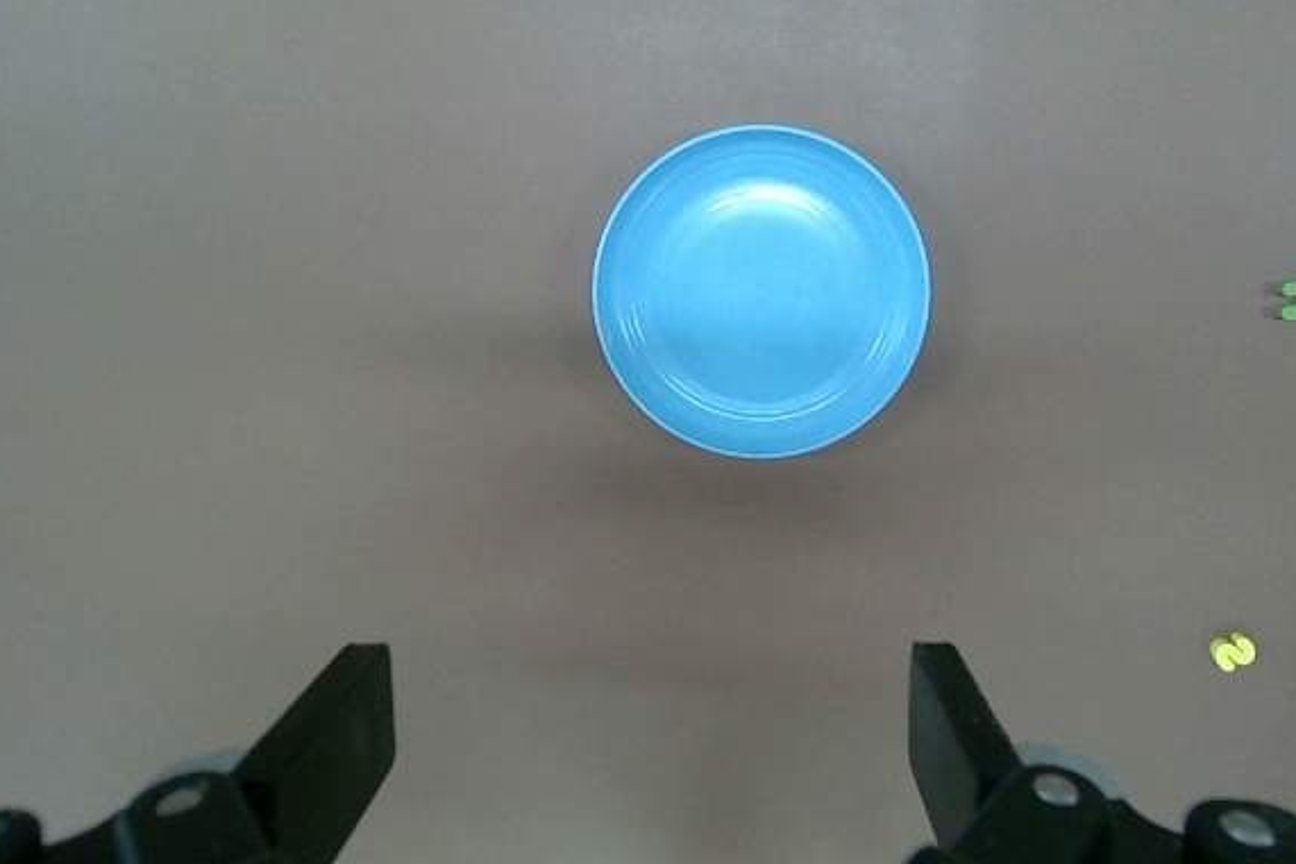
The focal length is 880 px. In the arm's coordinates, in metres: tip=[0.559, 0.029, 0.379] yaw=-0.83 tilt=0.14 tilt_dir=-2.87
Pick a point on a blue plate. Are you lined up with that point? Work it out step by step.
Blue plate: pixel (763, 289)
Going straight down, the gripper lands at: (730, 300)
Offset right in the image ≈ 0.020 m
Offset up in the image ≈ 0.006 m
Image right, in the arm's axes = (cos(yaw), sin(yaw)) = (cos(-0.83), sin(-0.83)) = (0.675, -0.738)
Image up, in the arm's axes = (-sin(yaw), cos(yaw)) = (0.738, 0.675)
Move = offset right × image right + offset up × image up = 0.020 × (0.675, -0.738) + 0.006 × (0.738, 0.675) = (0.018, -0.011) m
New position = tip + move = (0.559, 0.029) + (0.018, -0.011) = (0.577, 0.018) m
Length of the move = √(0.018² + (-0.011)²) = 0.021 m
Lined up (within 0.02 m)? 0.021 ≥ 0.02, so no
